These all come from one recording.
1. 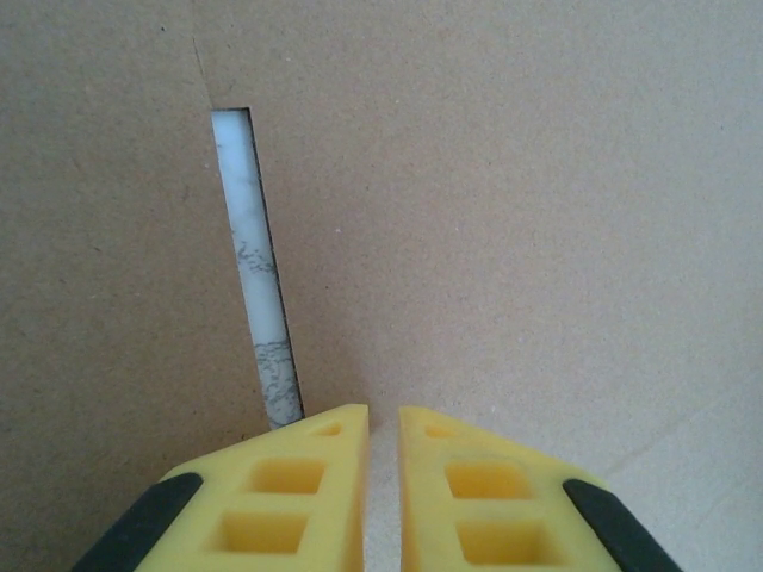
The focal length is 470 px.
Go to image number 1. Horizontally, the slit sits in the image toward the left.
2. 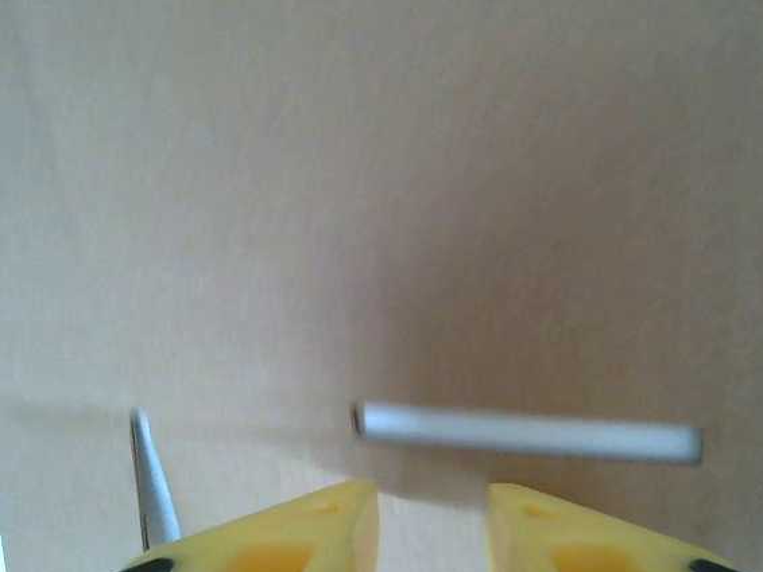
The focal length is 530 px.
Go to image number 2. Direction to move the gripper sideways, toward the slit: right.
